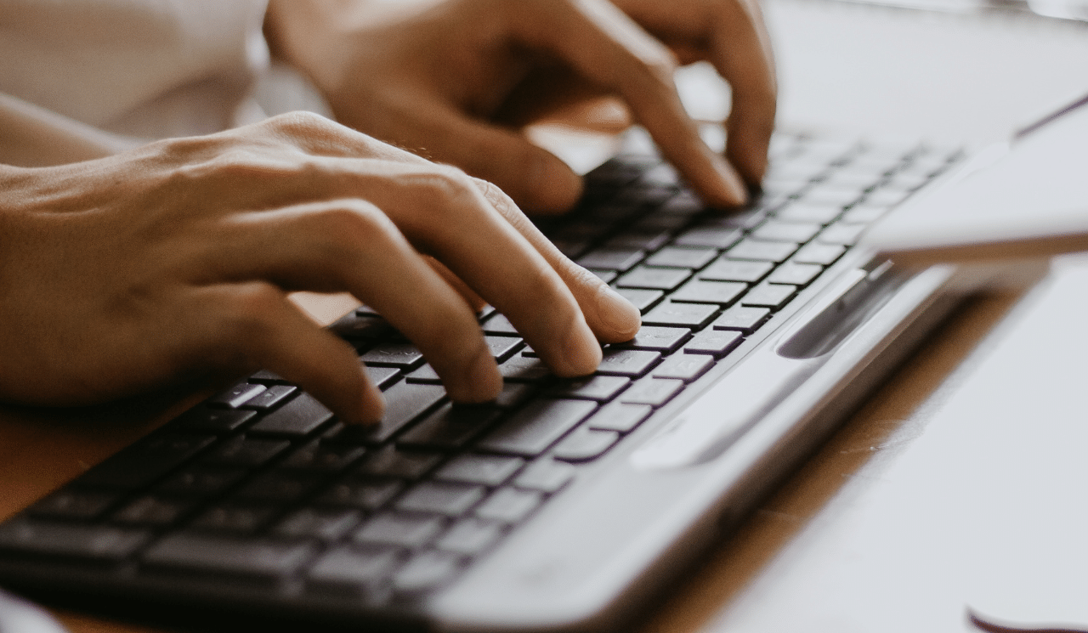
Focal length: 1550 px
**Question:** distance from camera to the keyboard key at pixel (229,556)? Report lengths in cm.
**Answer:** Close to 30.8 centimetres.

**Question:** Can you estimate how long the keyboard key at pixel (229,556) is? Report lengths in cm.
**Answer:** Best guess, 3.3 centimetres.

